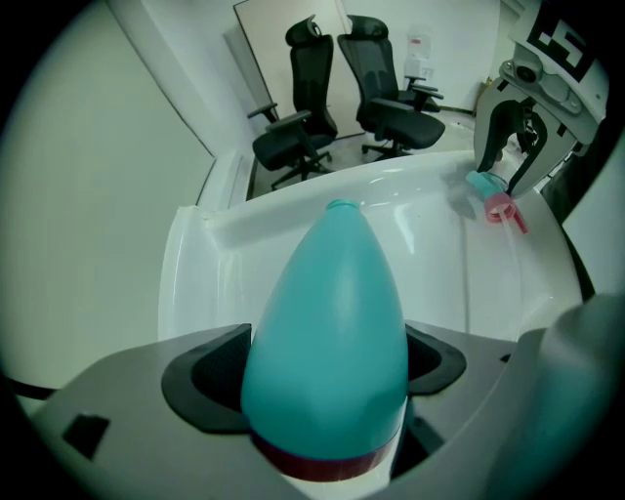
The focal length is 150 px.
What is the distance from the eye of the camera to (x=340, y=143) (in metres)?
1.480

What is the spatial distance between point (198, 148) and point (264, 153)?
0.666 m

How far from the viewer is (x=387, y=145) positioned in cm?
128.1

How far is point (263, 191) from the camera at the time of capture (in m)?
1.368

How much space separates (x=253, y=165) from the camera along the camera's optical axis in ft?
4.745

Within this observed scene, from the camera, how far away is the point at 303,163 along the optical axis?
46.13 inches

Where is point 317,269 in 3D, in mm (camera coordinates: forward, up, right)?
(70, -9, 0)

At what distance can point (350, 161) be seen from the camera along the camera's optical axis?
4.356ft

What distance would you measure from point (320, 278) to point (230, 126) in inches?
71.81

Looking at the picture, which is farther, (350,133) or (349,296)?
(350,133)

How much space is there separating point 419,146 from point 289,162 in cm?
85.3

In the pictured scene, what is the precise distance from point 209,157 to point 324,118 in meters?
1.053

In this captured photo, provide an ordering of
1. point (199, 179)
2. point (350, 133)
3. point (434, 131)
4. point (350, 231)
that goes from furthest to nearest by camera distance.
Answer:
point (350, 133) > point (199, 179) > point (434, 131) > point (350, 231)

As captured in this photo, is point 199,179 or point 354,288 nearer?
point 354,288

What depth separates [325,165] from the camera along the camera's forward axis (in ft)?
4.524

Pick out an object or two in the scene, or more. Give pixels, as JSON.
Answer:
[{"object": "teal teardrop-shaped spray bottle", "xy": [332, 323]}]

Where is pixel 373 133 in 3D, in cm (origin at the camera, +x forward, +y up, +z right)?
(87.1, 84.9, 40.9)

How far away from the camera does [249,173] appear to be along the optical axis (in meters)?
1.342
